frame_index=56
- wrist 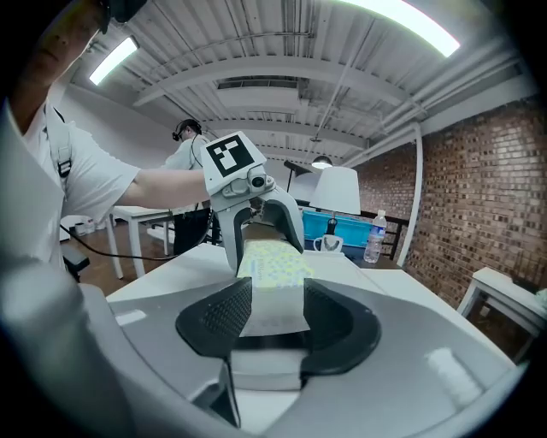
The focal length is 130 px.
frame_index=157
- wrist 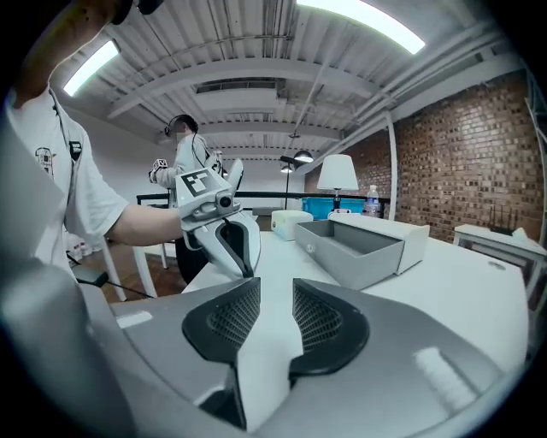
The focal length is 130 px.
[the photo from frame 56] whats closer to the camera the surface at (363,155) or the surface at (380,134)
the surface at (380,134)

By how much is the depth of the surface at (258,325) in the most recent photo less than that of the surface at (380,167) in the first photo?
2.30 m

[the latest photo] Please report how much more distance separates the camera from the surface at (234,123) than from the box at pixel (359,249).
2.77 m

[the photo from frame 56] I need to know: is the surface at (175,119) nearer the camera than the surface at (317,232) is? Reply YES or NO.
NO

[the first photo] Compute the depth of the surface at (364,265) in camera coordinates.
0.44 m

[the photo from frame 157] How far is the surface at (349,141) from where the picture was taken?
2.87 m

